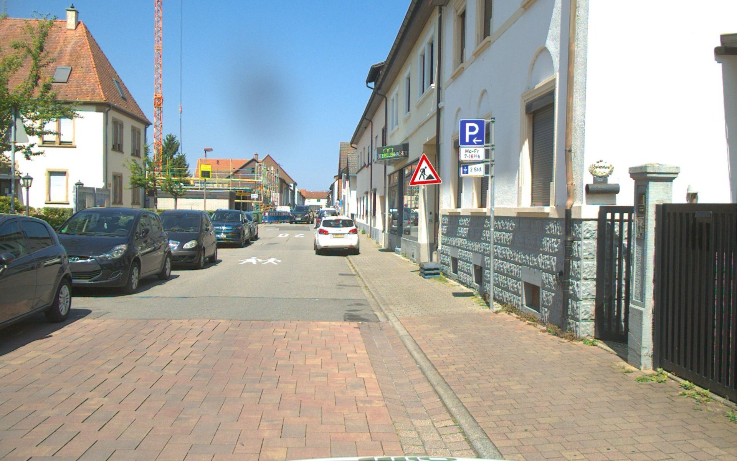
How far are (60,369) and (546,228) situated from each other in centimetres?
622

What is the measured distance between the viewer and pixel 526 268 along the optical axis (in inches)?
374

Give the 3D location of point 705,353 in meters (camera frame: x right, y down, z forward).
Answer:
(2.85, 1.04, 5.34)

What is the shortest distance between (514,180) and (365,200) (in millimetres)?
33474

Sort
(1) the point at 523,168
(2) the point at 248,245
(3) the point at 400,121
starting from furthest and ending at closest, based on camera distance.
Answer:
(2) the point at 248,245
(3) the point at 400,121
(1) the point at 523,168

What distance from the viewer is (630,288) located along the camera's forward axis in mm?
7245

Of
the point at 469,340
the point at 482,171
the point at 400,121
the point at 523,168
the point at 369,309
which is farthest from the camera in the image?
the point at 400,121

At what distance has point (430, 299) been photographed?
11770 millimetres

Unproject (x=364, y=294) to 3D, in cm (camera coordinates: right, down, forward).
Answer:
(-20, 134, 1276)

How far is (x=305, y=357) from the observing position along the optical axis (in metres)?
7.01

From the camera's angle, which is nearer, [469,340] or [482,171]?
[469,340]

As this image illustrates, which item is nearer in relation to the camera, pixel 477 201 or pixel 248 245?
pixel 477 201

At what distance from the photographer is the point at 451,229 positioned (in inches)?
584

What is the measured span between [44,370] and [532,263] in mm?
6430

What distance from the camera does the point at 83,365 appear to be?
6.38 m

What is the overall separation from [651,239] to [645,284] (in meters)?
0.45

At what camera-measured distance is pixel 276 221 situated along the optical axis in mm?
57653

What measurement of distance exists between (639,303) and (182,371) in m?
4.63

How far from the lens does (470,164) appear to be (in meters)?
10.4

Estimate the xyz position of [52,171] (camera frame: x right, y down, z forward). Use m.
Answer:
(-20.27, -3.28, 39.04)

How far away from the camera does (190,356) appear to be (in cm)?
696

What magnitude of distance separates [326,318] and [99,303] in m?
4.20

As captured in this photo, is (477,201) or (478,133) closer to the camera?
(478,133)
